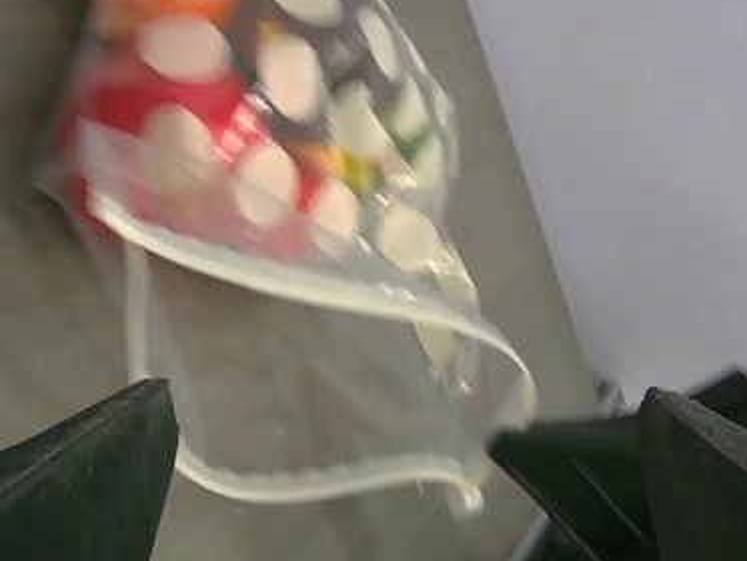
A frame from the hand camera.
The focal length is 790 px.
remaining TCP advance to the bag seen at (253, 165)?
About 14 centimeters along the axis.
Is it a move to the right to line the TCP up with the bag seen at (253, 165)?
No
